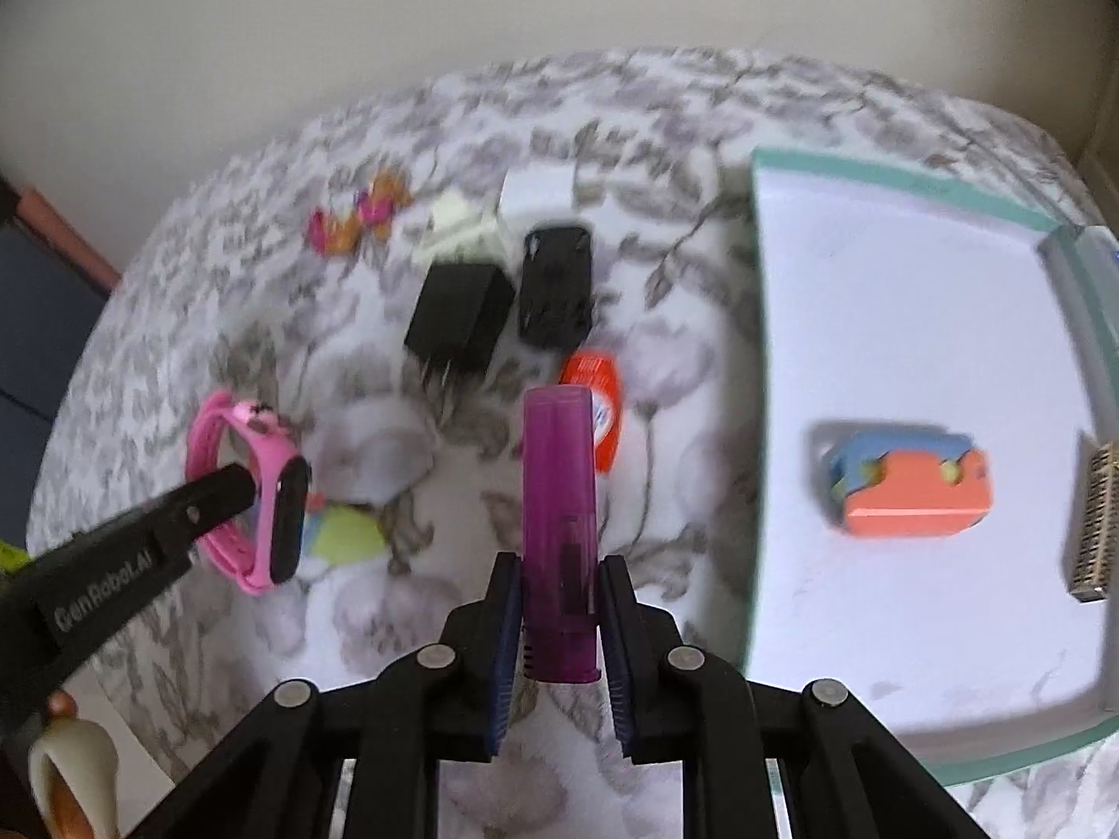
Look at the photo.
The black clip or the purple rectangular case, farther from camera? the black clip
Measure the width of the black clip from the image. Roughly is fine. roughly 3 cm
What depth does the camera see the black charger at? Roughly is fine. roughly 21 cm
